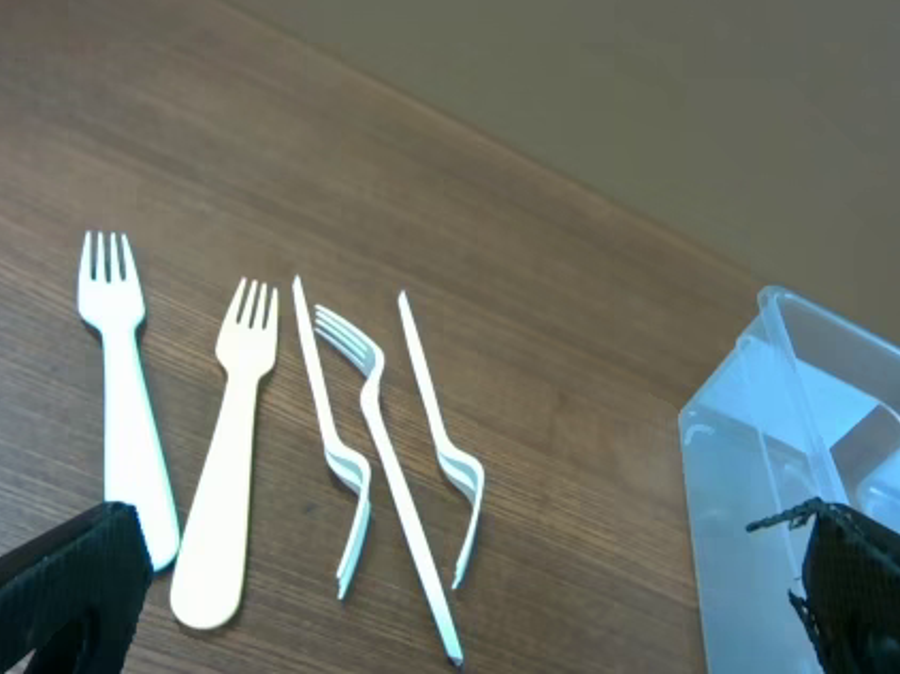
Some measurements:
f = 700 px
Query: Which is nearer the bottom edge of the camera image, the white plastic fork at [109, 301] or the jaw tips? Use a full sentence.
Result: The jaw tips are nearer the bottom of the camera image than the white plastic fork at [109, 301].
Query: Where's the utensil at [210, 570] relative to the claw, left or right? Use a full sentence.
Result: The utensil at [210, 570] lies to the gripper's left.
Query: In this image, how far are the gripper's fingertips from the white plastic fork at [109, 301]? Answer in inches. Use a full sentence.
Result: The distance separating the white plastic fork at [109, 301] from the fingertips is 10.1in.
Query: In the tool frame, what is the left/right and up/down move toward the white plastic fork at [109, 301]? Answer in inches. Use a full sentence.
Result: Aligning the claw with the white plastic fork at [109, 301] in the gripper's frame takes 6.2in to the left and 2.4in down.
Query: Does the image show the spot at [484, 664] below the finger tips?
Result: Yes.
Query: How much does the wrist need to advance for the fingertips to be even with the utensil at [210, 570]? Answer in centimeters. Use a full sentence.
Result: Looking down the gripper's axis, the fingertips are behind the utensil at [210, 570] by 9.7cm.
